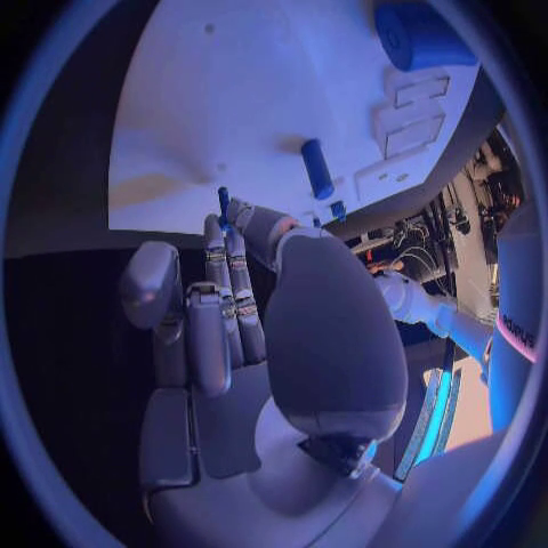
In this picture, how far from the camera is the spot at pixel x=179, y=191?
4.7in
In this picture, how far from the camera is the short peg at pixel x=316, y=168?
3.9in
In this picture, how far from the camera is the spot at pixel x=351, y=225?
17.0in
